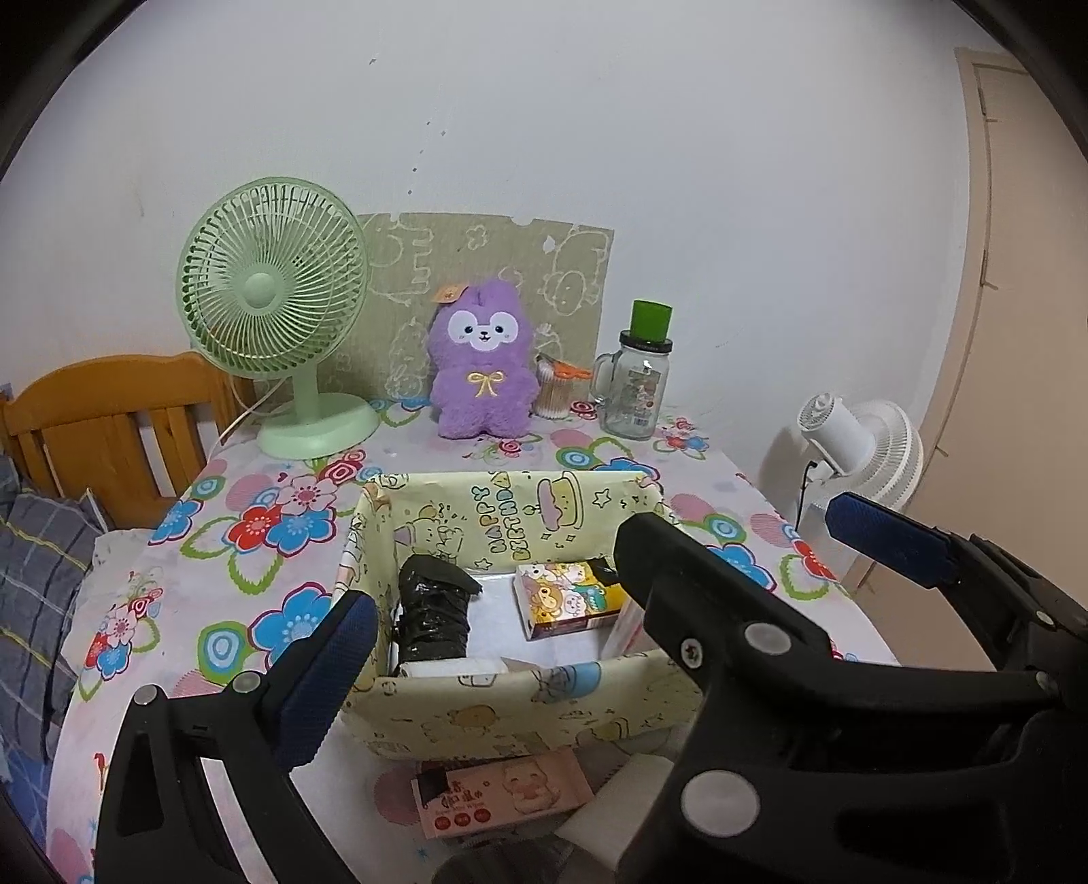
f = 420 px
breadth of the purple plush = 5 in
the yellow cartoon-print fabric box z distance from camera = 11 in
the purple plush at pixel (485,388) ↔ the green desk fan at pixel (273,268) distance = 11 in
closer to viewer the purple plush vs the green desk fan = the green desk fan
